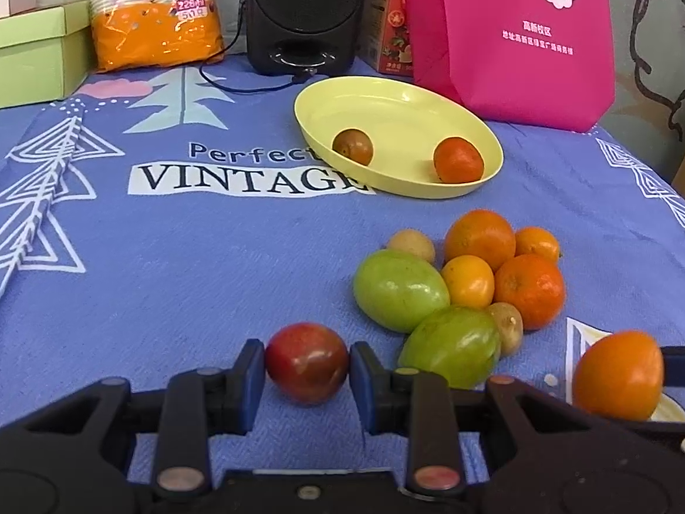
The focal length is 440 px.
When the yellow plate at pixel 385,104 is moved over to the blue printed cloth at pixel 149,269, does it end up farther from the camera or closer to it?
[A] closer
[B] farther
A
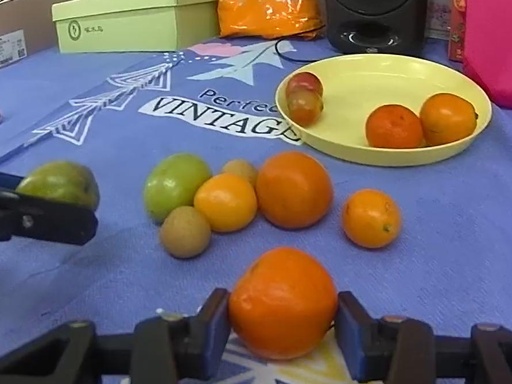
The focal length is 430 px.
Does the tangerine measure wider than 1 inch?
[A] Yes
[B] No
A
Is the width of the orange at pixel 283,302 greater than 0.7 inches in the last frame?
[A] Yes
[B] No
A
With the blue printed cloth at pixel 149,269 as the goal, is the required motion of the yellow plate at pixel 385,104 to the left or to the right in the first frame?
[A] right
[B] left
B
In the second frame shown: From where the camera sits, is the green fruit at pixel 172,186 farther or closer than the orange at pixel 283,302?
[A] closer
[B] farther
B
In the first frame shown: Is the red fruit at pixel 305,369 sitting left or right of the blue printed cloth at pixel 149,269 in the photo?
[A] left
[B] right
B
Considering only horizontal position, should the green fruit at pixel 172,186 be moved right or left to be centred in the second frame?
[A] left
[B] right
B
